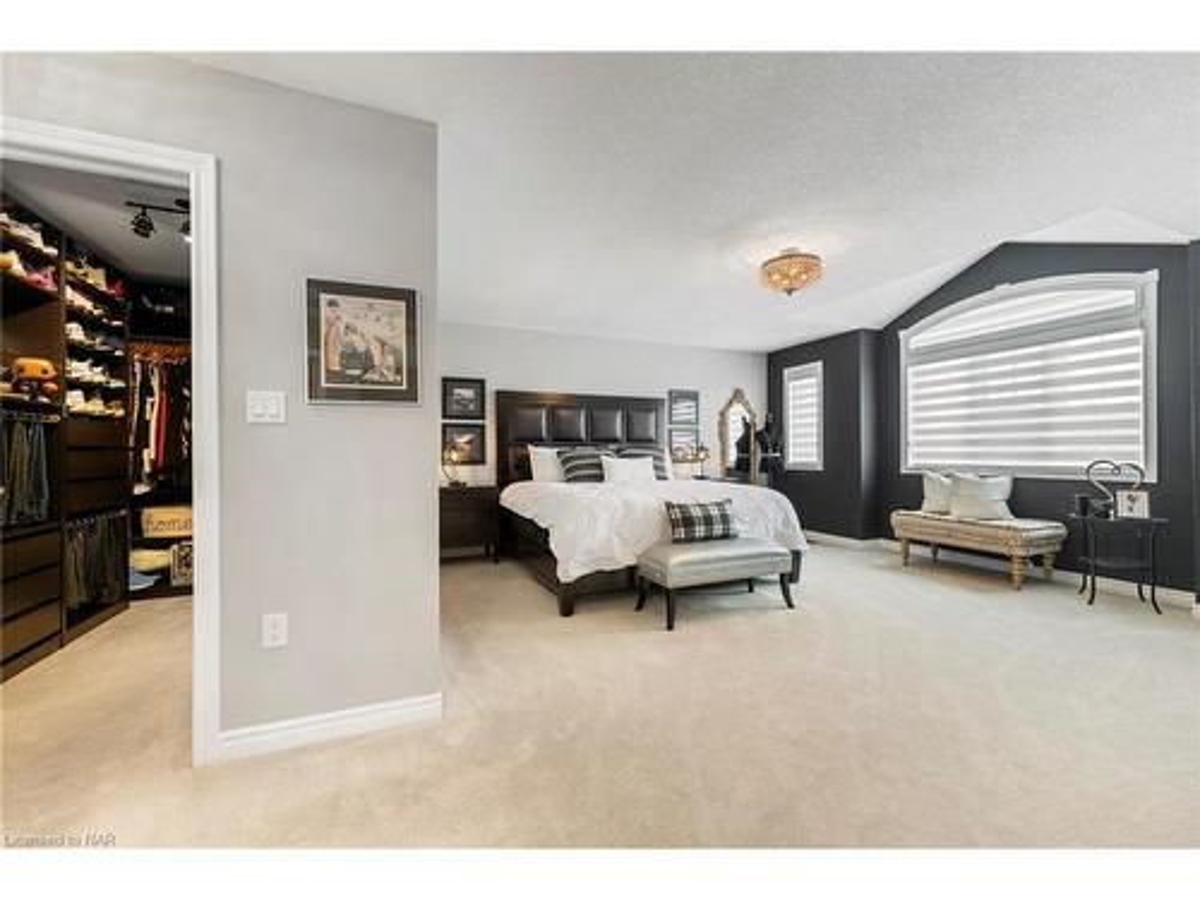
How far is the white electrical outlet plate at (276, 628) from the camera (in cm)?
183.0
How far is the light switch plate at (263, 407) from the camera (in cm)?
181.2
